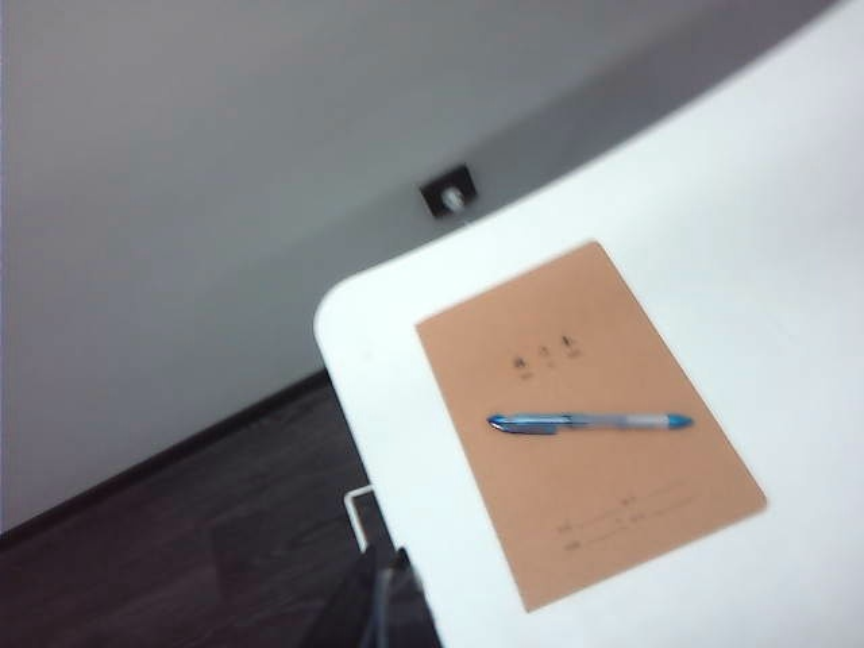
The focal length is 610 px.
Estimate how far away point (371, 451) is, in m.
0.506
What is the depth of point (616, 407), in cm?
46.5
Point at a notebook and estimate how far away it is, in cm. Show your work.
Pixel: (542, 474)
Edge pixels: (522, 273), (649, 561)
Span in the image = √((649 - 522)² + (561 - 273)²) = 315 px
Physical span ≈ 24.9 cm
Depth = focal length · physical span / span in the image = 610 · 24.9 / 315 = 48.2 cm
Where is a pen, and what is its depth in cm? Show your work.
Pixel: (590, 421)
Edge pixels: (489, 423), (690, 423)
Span in the image = 690 - 489 = 201 px
Physical span ≈ 14.7 cm
Depth = focal length · physical span / span in the image = 610 · 14.7 / 201 = 44.6 cm
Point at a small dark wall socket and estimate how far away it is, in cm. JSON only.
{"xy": [448, 193], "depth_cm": 102.1}
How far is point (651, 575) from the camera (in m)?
0.408
